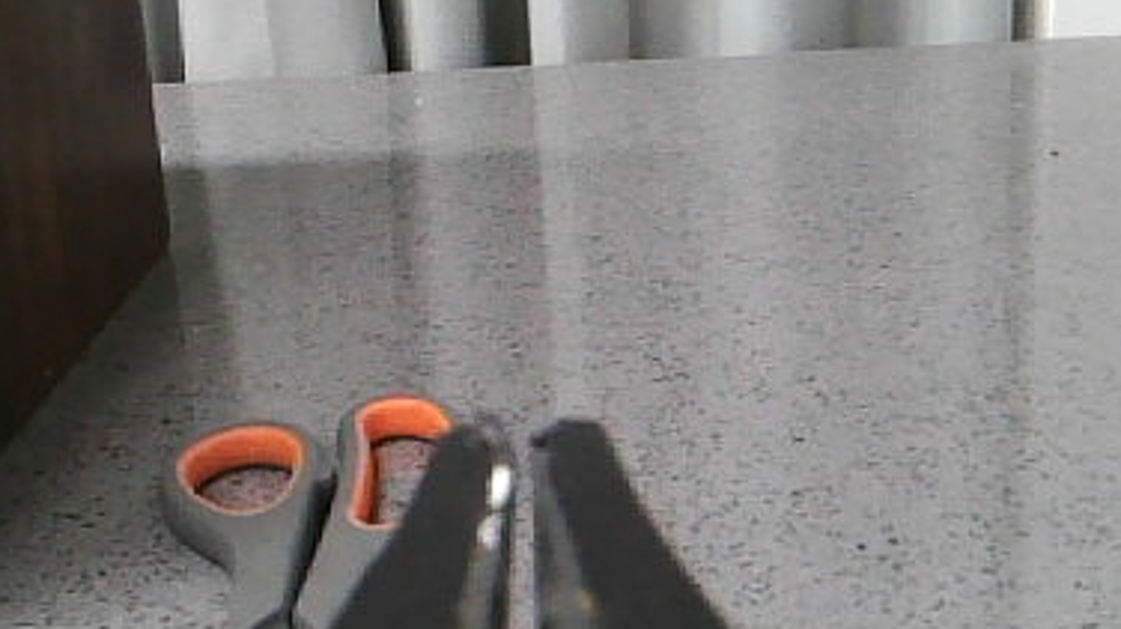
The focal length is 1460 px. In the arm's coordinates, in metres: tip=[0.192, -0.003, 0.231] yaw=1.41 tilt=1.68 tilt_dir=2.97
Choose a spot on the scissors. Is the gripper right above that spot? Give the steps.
Scissors: pixel (293, 520)
Spot straight below the gripper: below the picture
Error right in the picture ≈ -0.058 m
Error up in the picture ≈ 0.191 m
Picture right, in the arm's axes = (cos(yaw), sin(yaw)) = (cos(1.41), sin(1.41)) = (0.160, 0.987)
Picture up, in the arm's axes = (-sin(yaw), cos(yaw)) = (-0.987, 0.160)
Move = error right × picture right + error up × picture up = -0.058 × (0.160, 0.987) + 0.191 × (-0.987, 0.160) = (-0.198, -0.027) m
New position = tip + move = (0.192, -0.003) + (-0.198, -0.027) = (-0.006, -0.030) m
Distance to move = √((-0.198)² + (-0.027)²) = 0.200 m
Lined up (within 0.02 m)? 0.200 ≥ 0.02, so no
